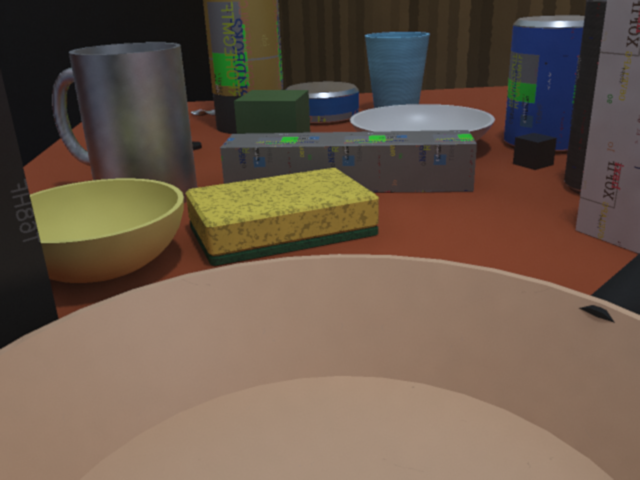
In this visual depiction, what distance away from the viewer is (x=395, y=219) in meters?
0.411

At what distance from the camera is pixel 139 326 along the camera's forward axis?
22.8cm

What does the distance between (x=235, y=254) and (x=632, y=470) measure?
229 millimetres

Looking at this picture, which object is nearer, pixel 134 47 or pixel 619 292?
pixel 619 292

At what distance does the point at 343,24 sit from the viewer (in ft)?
12.124

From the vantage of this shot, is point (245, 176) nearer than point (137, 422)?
No

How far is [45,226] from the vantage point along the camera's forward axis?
1.222 ft

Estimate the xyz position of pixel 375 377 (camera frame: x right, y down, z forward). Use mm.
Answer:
(22, 54, 244)

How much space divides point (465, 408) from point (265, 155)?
0.278m

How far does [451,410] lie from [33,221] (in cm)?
16.5

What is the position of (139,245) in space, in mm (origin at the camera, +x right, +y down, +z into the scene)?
(-93, 3, 318)

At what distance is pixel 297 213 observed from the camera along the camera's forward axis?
1.179ft

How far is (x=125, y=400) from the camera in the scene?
0.219m

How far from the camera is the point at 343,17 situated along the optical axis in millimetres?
3679

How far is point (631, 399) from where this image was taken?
0.195m

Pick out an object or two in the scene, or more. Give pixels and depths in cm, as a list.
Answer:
- box (359,158): 45.1 cm
- block (534,151): 49.4 cm

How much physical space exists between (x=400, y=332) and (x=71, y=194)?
24.3 centimetres

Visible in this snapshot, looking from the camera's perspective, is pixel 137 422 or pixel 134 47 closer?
pixel 137 422
